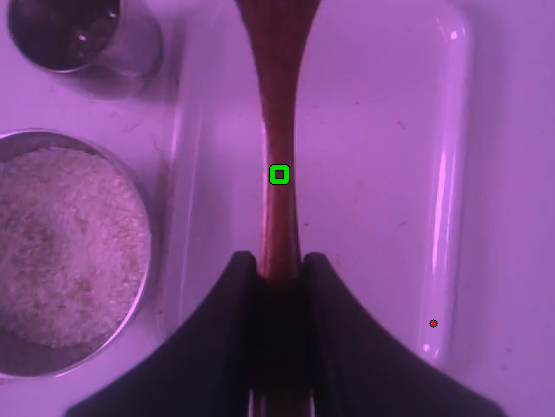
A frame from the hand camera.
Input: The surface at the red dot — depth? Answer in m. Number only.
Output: 0.288
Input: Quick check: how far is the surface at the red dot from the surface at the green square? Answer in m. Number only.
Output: 0.232
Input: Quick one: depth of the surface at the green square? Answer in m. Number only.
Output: 0.102
